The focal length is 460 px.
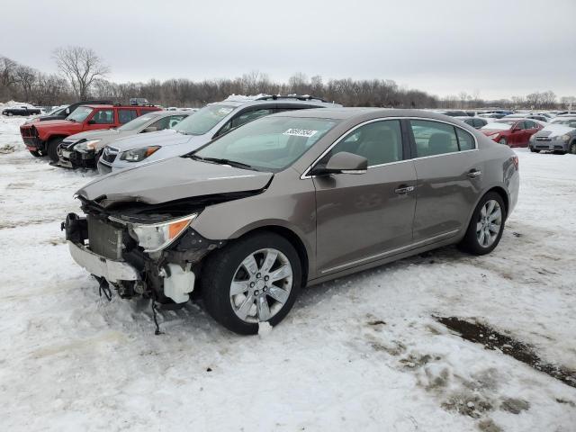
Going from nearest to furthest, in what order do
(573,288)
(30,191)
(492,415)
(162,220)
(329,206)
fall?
1. (492,415)
2. (162,220)
3. (329,206)
4. (573,288)
5. (30,191)

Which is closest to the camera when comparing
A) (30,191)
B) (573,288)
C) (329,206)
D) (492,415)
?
(492,415)

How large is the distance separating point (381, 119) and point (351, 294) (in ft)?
5.41

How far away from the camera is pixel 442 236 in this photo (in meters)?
4.77

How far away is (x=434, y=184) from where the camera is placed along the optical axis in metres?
4.49

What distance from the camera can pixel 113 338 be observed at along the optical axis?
10.9 feet

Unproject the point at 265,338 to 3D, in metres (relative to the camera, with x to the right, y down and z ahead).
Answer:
(-0.16, 0.91, 3.40)

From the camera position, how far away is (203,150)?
4.55 metres

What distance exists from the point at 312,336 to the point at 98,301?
1.84 meters

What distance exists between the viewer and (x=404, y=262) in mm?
5039

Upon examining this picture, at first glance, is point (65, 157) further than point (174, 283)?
Yes

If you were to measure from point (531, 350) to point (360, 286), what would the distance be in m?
1.50

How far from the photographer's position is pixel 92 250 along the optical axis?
12.1 ft

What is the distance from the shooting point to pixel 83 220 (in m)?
3.81

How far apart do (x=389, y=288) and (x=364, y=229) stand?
71cm

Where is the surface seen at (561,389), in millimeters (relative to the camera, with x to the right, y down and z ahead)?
(1714, 1087, 2883)

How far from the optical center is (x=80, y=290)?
411 cm

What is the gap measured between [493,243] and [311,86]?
2874 inches

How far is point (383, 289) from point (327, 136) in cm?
152

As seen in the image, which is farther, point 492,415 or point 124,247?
point 124,247

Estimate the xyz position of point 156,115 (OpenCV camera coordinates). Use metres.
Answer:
(-3.26, -2.48, 11.36)

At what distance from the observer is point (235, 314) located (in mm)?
3281

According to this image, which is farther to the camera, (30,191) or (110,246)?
(30,191)
